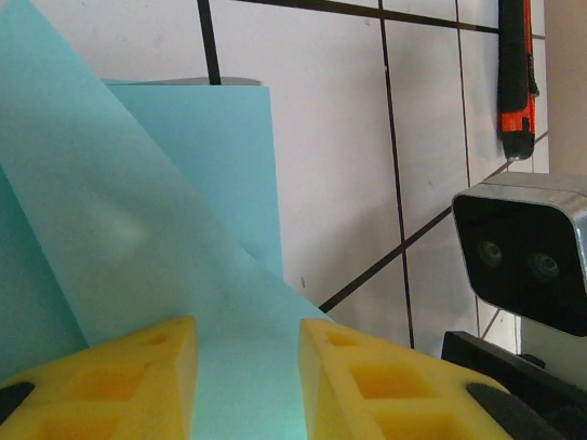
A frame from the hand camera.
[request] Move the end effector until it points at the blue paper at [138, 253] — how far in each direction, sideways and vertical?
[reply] Left: 22 mm and up: 20 mm
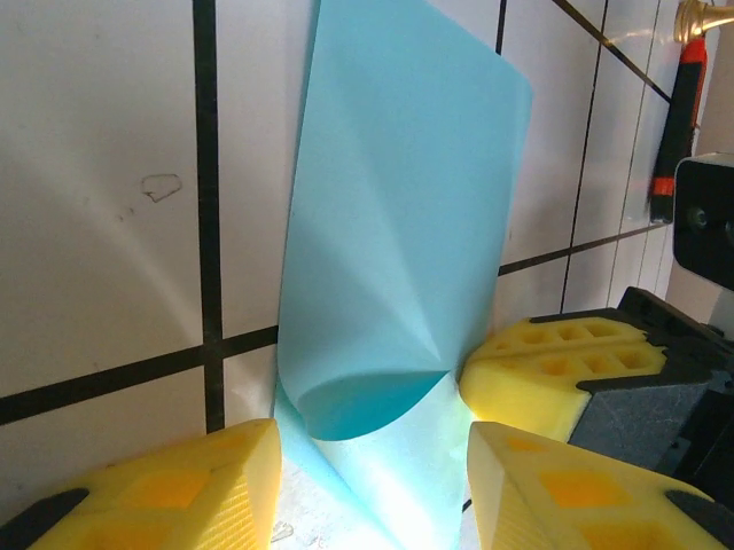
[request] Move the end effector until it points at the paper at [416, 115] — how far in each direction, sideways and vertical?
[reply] Right: 12 mm and up: 58 mm
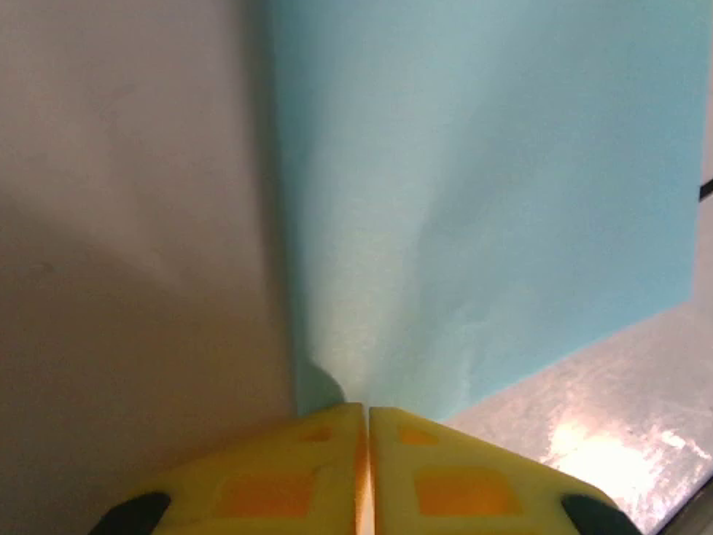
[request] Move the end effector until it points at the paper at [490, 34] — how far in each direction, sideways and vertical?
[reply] Right: 20 mm and up: 59 mm
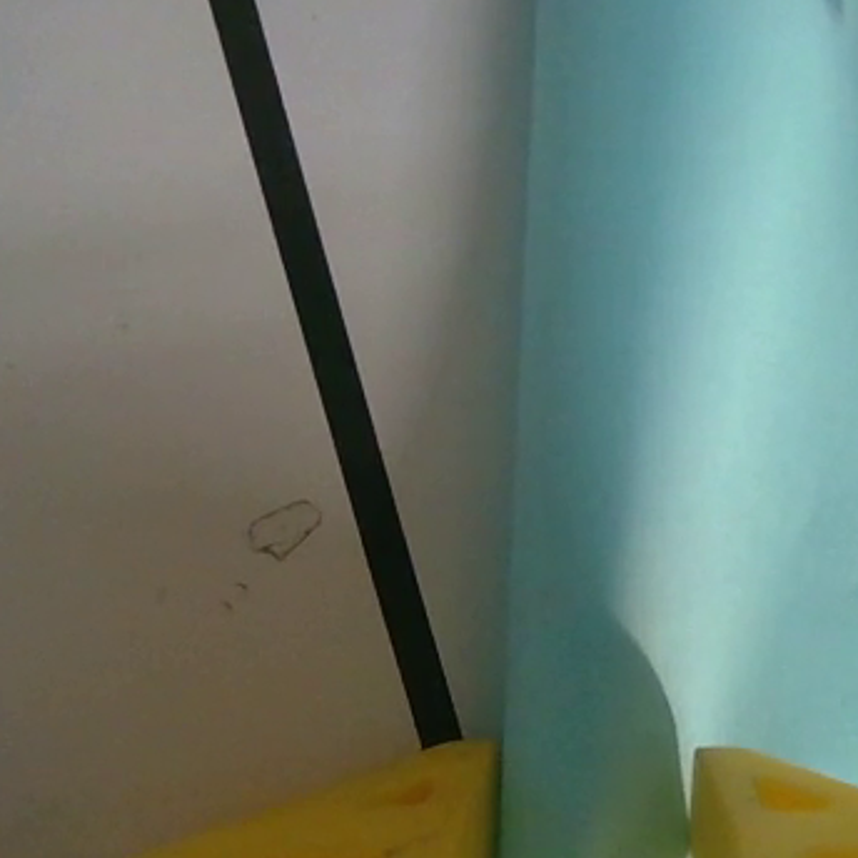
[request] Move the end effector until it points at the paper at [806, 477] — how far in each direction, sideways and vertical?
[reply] Right: 24 mm and up: 19 mm
